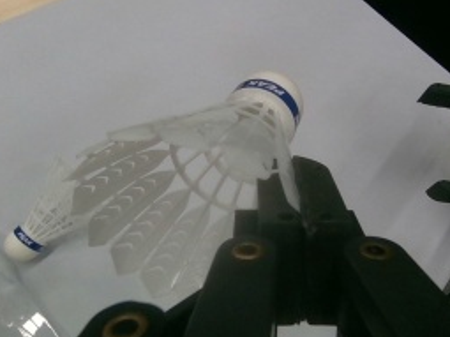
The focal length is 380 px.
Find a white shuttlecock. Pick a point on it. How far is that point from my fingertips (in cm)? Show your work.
Where the fingertips would meet: at (285, 191), depth: about 11.4 cm
White shuttlecock: at (50, 223), depth: about 28.9 cm
Ahead = object depth - fingertip depth = 28.9 - 11.4 = 17.5 cm
Right of the fingertips: about -16.3 cm
Down from the fingertips: about 3.6 cm
Distance = sqrt(ahead^2 + right^2 + down^2) = sqrt(17.5^2 + (-16.3)^2 + 3.6^2) = 24.2 cm
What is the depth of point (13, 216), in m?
0.314
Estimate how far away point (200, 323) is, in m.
0.054
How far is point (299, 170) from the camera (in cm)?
11.5
